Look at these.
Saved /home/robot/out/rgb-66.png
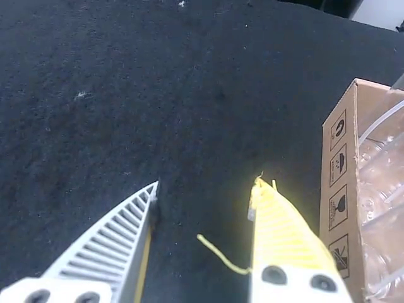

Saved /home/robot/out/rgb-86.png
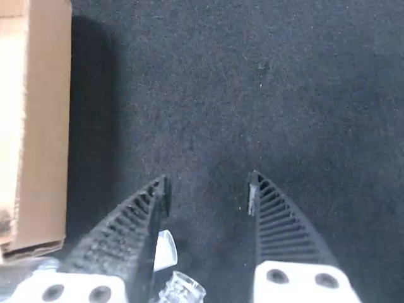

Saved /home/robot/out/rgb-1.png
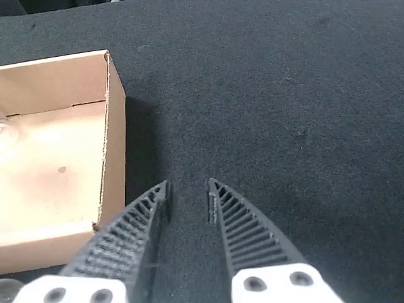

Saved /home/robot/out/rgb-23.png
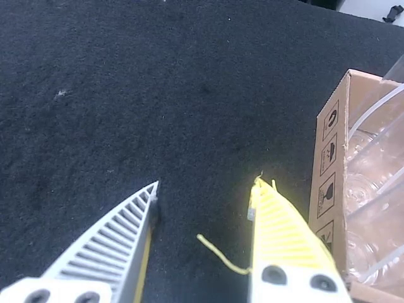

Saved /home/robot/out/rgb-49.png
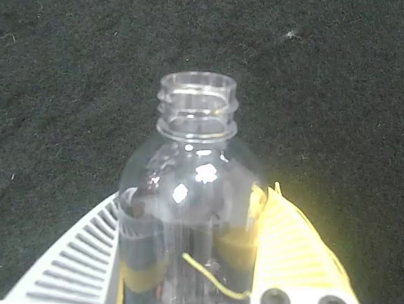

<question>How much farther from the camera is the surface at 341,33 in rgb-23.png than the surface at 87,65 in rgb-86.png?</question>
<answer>133 millimeters</answer>
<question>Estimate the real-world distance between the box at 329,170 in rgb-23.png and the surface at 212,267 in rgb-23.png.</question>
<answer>96 millimeters</answer>
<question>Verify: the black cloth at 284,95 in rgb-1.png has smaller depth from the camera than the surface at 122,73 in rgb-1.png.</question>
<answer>yes</answer>
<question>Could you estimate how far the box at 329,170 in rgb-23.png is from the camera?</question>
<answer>185 millimeters</answer>
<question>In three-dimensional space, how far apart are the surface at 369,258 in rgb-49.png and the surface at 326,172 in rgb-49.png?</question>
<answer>53 millimeters</answer>
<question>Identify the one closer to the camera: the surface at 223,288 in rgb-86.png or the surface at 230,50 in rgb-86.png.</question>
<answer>the surface at 223,288 in rgb-86.png</answer>
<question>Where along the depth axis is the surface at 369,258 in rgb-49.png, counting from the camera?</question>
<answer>200 millimeters</answer>
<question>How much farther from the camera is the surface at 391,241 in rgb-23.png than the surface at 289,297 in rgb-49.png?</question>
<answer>102 millimeters</answer>
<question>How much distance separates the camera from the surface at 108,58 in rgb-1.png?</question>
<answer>232 millimeters</answer>
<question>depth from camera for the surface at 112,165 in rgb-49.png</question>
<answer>186 millimeters</answer>
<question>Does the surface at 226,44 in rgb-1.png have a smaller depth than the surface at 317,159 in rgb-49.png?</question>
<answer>no</answer>
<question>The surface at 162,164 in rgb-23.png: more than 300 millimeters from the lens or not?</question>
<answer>no</answer>
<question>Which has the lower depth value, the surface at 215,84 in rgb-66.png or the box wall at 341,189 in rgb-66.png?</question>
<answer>the box wall at 341,189 in rgb-66.png</answer>
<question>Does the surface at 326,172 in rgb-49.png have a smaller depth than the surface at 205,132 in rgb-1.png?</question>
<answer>yes</answer>
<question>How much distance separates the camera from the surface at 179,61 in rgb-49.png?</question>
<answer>211 millimeters</answer>
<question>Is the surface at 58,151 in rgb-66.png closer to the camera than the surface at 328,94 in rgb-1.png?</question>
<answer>yes</answer>
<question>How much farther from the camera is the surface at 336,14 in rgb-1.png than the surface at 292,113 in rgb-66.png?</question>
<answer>62 millimeters</answer>
